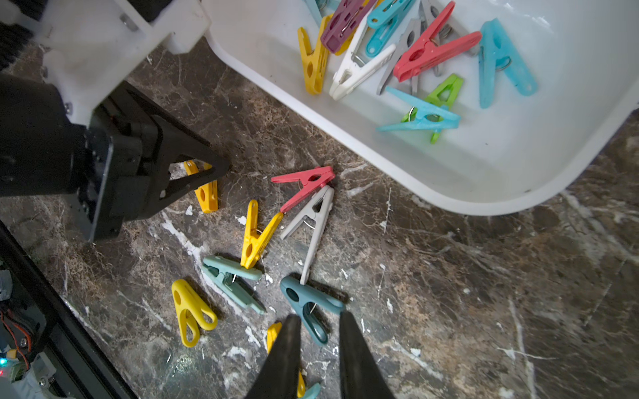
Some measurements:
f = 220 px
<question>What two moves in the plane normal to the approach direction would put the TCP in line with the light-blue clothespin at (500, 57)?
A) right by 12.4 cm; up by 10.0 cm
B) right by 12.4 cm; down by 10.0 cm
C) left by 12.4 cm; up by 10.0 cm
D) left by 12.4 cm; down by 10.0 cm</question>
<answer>A</answer>
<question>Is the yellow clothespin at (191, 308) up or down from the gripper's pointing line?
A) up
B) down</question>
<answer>B</answer>
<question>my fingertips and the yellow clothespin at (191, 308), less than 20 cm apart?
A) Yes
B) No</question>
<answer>A</answer>
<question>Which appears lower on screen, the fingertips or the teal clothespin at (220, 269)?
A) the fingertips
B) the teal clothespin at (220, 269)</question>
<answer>A</answer>
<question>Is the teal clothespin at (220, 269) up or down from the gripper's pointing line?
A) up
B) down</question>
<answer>B</answer>
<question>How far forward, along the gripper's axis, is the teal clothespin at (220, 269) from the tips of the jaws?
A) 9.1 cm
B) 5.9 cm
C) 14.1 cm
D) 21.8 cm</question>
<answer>A</answer>
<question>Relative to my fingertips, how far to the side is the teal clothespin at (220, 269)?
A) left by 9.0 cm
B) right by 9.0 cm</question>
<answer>A</answer>
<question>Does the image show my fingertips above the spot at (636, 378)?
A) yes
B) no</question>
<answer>A</answer>
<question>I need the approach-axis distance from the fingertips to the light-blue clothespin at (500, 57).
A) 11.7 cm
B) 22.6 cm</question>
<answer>A</answer>
